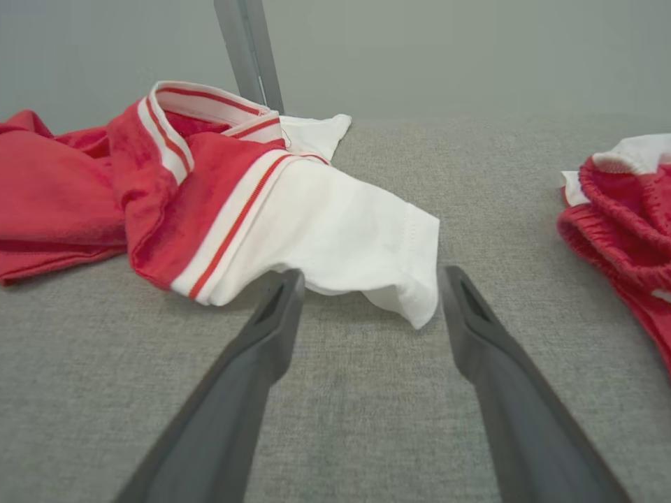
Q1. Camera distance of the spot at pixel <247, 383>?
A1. 72 millimetres

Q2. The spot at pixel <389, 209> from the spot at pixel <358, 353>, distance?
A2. 70 millimetres

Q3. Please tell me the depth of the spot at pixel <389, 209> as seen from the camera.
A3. 169 millimetres

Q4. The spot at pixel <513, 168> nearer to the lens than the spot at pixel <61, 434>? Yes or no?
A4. no

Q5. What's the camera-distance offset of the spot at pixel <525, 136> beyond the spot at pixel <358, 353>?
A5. 132 millimetres

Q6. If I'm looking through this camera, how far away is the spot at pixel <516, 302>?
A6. 158 millimetres

